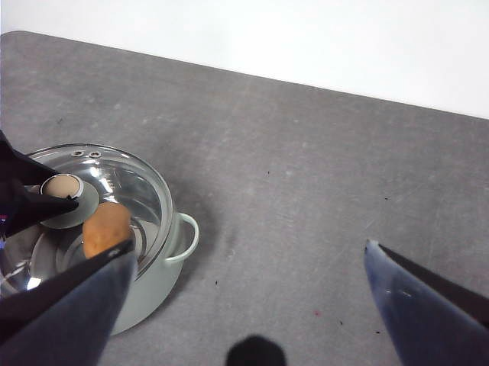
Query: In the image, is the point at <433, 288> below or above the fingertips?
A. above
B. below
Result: B
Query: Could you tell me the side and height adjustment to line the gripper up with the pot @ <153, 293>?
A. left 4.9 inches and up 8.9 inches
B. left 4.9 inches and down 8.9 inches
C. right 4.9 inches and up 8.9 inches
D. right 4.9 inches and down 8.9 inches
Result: B
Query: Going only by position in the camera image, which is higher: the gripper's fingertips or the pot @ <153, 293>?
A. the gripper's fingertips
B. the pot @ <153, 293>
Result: A
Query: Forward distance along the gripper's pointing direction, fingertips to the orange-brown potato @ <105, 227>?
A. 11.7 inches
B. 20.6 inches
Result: A
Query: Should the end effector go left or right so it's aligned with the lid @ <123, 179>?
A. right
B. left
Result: B
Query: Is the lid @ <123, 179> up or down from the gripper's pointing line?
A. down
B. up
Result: A
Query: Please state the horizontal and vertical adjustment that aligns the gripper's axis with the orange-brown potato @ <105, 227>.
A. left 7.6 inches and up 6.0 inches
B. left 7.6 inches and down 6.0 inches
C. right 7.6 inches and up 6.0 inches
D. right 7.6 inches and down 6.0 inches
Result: B
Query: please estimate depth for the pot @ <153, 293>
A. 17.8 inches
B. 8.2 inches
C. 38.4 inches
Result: A
